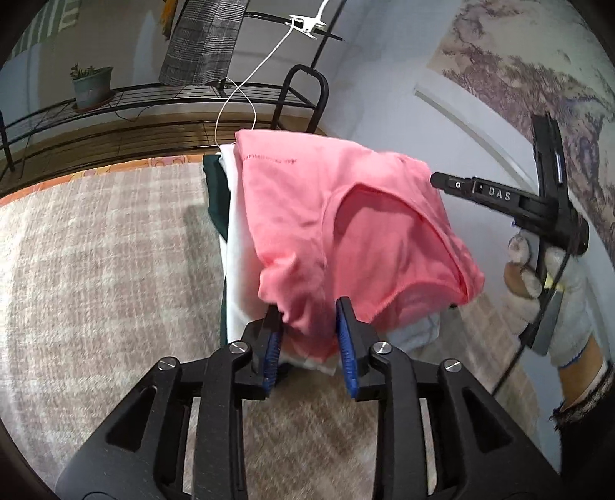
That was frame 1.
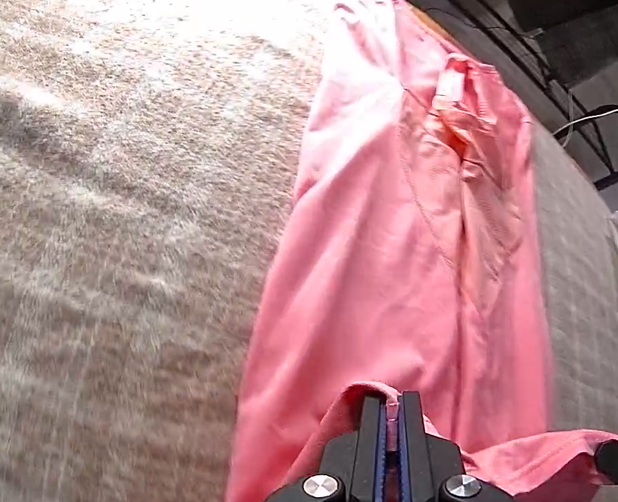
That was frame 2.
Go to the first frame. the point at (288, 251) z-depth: 10.5 cm
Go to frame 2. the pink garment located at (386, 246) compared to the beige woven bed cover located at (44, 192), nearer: The beige woven bed cover
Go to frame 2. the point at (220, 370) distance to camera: 15.3 cm
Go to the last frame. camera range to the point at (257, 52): 23.4 cm
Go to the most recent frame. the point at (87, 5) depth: 18.3 cm
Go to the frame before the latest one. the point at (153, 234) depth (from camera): 16.5 cm
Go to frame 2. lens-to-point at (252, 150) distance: 20.3 cm
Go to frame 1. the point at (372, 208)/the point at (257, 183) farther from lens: The point at (372, 208)
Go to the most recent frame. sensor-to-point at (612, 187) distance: 137.6 cm
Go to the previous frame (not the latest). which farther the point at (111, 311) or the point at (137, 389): The point at (111, 311)
